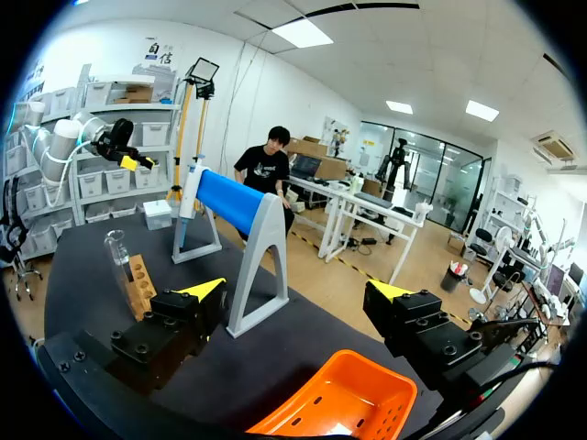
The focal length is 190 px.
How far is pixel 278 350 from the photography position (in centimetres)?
29.7

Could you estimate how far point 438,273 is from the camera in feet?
6.630

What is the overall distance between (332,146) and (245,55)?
3.126 metres

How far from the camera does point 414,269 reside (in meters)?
2.080

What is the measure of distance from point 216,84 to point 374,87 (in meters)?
2.940

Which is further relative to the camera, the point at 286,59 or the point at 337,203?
the point at 286,59

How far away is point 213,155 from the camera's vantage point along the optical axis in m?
2.408

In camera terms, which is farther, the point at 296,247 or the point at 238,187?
the point at 296,247

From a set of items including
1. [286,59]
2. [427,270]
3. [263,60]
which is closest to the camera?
[427,270]

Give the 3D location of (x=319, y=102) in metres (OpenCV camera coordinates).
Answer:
(0.486, -2.432, 3.687)

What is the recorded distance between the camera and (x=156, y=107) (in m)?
1.238

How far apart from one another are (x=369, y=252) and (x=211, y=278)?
2258 mm

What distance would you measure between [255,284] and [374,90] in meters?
4.247

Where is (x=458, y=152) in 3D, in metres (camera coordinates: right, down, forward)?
(4.396, -1.685, 3.721)

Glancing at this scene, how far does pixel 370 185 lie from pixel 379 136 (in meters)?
2.507

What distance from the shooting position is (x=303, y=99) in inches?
130.54

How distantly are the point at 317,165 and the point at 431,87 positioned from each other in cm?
246.5

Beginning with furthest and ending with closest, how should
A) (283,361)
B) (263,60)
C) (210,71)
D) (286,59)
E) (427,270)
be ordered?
1. (286,59)
2. (263,60)
3. (427,270)
4. (210,71)
5. (283,361)

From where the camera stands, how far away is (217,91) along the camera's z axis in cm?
205.7

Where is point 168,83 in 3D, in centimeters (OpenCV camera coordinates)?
(-152.1, -153.9, 150.6)

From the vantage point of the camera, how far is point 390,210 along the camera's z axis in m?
1.570

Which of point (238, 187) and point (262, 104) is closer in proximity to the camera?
point (238, 187)

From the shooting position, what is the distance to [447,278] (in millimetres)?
1674
